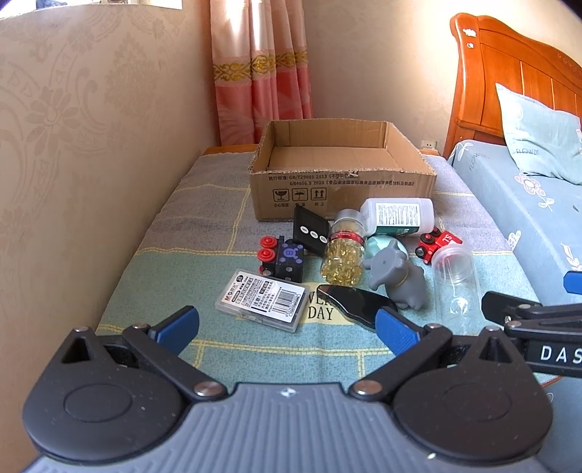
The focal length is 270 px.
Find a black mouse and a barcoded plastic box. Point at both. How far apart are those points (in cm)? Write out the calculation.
Black mouse: at (355, 302), depth: about 26.0 cm
Barcoded plastic box: at (264, 298), depth: about 27.1 cm
Difference in the image plane: about 9.1 cm
Depth difference = 27.1 - 26.0 = 1.1 cm
Distance = sqrt(difference in the image plane^2 + depth difference^2) = sqrt(9.1^2 + 1.1^2) = 9.2 cm
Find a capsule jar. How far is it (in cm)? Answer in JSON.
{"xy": [344, 251], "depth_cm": 27.4}
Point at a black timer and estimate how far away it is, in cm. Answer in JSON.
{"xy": [311, 233], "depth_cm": 32.3}
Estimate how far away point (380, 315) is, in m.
0.130
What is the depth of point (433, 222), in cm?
29.1
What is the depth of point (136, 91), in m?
0.320
